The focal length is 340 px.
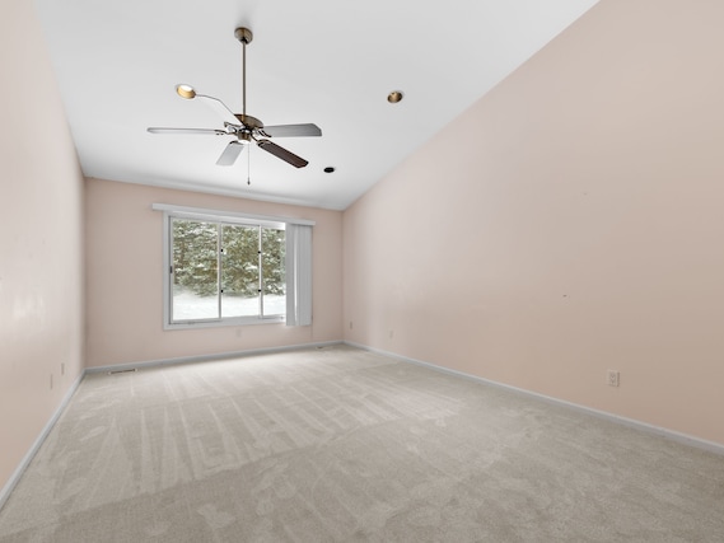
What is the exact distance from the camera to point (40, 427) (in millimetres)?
2404

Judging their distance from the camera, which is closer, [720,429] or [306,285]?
[720,429]

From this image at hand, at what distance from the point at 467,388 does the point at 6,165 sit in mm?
3934

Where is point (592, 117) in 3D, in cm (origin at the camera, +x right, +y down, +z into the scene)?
(195, -130, 283)

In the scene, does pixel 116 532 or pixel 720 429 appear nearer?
pixel 116 532

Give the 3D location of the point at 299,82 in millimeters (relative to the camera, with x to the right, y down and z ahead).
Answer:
(-580, -1775, 3174)

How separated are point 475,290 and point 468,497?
2433mm

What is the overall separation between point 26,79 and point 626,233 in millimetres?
4259

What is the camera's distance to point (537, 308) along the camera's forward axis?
322 centimetres

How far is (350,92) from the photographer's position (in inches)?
134

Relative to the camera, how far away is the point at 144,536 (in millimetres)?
1503

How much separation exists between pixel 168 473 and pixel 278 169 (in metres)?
3.75

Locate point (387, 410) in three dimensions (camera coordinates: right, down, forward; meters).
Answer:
(0.23, 1.22, 2.98)

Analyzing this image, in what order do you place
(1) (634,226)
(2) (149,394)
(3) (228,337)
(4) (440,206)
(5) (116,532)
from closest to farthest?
(5) (116,532)
(1) (634,226)
(2) (149,394)
(4) (440,206)
(3) (228,337)

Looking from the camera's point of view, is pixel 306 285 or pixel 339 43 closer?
pixel 339 43

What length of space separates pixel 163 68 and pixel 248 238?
10.2 feet

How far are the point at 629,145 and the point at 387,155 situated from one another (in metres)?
2.80

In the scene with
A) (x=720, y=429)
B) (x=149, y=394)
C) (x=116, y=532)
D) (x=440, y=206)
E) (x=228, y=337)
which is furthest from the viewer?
(x=228, y=337)

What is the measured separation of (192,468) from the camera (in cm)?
205

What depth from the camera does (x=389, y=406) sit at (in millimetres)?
3073

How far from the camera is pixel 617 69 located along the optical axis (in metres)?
2.68

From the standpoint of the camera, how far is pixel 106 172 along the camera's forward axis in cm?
433

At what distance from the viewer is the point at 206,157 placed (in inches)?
166
